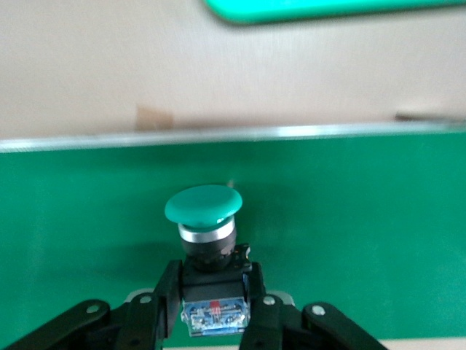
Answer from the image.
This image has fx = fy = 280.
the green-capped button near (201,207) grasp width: 41 mm.
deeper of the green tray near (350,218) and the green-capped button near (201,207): The green tray.
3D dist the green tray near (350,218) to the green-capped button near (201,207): 91 mm.
